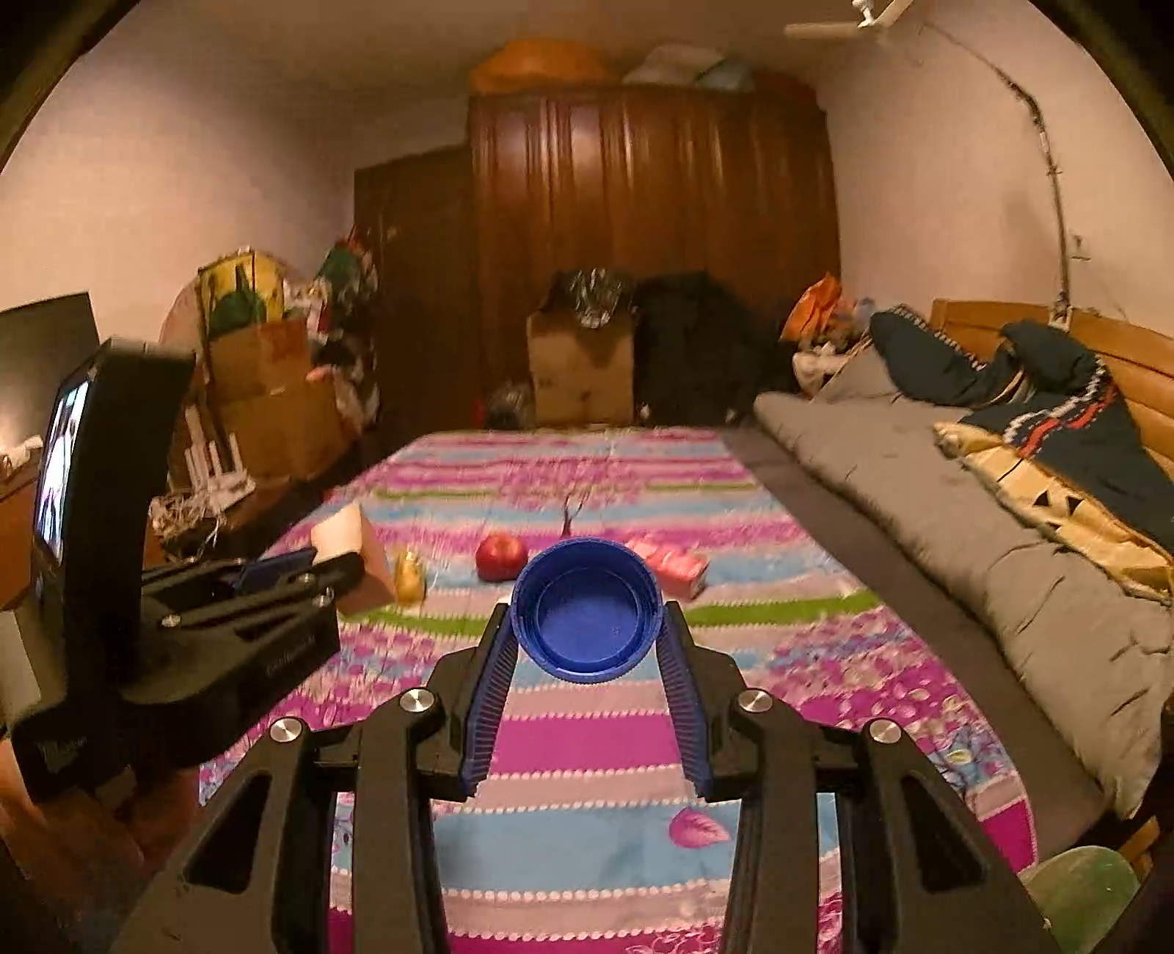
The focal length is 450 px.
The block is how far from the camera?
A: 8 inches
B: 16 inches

A: 8 inches

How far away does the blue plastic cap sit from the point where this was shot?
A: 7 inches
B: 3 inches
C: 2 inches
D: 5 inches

D: 5 inches

